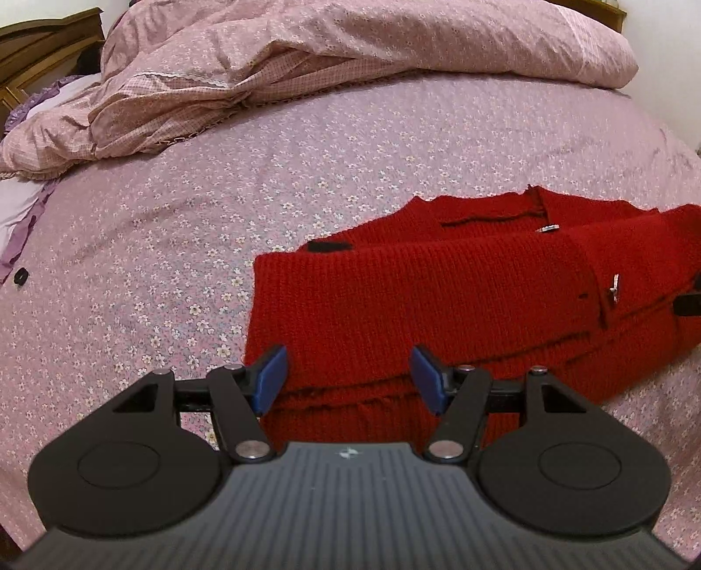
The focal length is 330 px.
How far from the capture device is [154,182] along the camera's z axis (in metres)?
0.420

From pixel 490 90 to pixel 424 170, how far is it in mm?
323

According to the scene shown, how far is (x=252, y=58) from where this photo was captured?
43.4 cm

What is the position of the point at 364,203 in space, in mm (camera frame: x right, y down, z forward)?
(15, -77, 339)

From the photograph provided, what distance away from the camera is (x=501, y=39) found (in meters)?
0.483

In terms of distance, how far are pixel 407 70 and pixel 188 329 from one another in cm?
62.5

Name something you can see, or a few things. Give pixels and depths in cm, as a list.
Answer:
- floral bedsheet (219, 211): 35.2 cm
- red knitted cardigan (438, 298): 17.3 cm
- crumpled pink duvet (307, 62): 47.8 cm

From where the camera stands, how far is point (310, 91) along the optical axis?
1.722 ft

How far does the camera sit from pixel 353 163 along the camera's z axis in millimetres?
390

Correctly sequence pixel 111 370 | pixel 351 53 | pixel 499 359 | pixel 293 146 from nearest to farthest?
pixel 499 359 < pixel 111 370 < pixel 293 146 < pixel 351 53

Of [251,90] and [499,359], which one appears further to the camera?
[251,90]

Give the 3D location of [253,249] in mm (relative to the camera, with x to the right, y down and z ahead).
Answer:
(-94, -26, 306)

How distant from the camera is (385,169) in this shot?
371mm

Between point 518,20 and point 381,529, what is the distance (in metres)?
0.852

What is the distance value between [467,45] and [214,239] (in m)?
0.579

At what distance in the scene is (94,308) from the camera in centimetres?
27.8

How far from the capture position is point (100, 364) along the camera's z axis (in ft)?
0.770

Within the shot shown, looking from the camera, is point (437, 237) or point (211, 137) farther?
point (211, 137)
